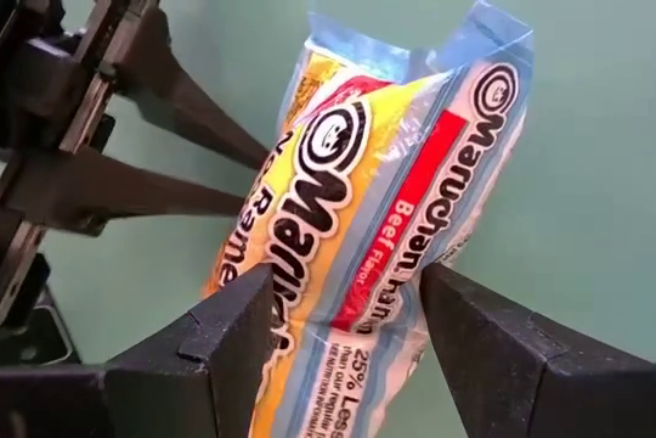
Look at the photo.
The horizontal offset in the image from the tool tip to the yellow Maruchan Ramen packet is 1.0cm to the right.
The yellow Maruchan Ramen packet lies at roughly 9.5cm from the camera.
